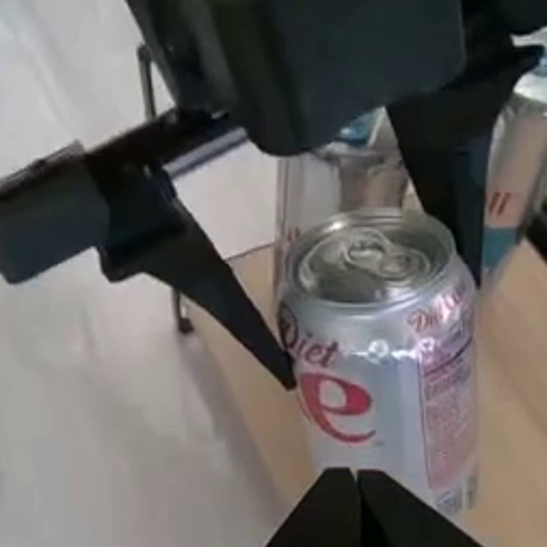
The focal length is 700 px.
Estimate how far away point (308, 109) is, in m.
0.134
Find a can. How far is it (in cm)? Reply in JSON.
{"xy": [375, 310], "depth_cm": 20.4}
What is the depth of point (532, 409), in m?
0.355
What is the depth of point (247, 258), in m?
0.387
